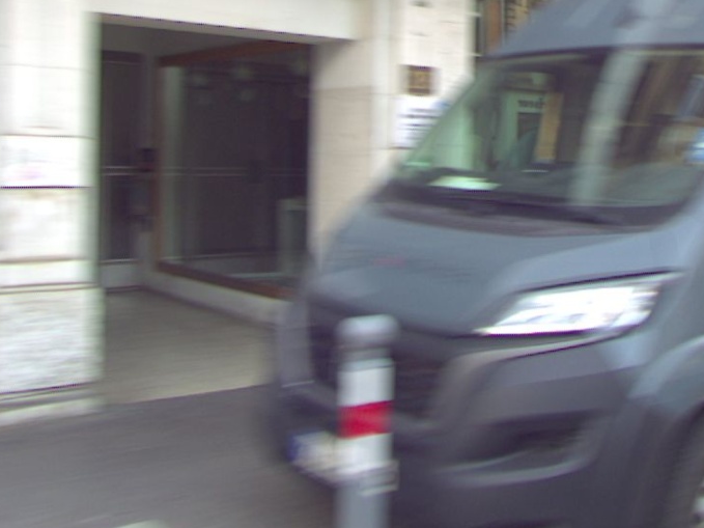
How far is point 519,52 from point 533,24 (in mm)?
212

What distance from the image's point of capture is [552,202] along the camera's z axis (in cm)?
389

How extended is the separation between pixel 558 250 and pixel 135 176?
26.3 ft

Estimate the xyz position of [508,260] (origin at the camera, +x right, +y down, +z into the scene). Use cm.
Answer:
(54, -1, 347)

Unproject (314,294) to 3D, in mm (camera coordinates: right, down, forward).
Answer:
(-141, 114, 4291)

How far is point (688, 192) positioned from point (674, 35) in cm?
99

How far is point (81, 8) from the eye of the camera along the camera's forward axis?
6040mm

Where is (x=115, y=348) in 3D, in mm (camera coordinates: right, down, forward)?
(-1707, 574, 7871)

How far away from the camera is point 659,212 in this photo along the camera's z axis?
3.52 m

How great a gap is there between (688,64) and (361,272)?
7.48ft

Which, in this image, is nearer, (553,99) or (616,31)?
(616,31)

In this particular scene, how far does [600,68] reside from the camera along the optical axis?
5454mm

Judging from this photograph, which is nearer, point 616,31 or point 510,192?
point 510,192

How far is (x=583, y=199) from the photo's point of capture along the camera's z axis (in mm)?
3742

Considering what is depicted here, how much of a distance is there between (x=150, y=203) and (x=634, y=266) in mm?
8018

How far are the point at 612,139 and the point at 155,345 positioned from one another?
401 cm

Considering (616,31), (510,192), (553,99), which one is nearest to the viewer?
(510,192)

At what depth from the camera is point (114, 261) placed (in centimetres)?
1095

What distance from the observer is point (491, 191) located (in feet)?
13.7

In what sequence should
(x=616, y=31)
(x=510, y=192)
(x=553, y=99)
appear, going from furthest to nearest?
(x=553, y=99) > (x=616, y=31) > (x=510, y=192)

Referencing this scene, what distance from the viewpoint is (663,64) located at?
17.3ft

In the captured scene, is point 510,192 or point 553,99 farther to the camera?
point 553,99

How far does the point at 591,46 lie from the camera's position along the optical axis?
14.6 ft
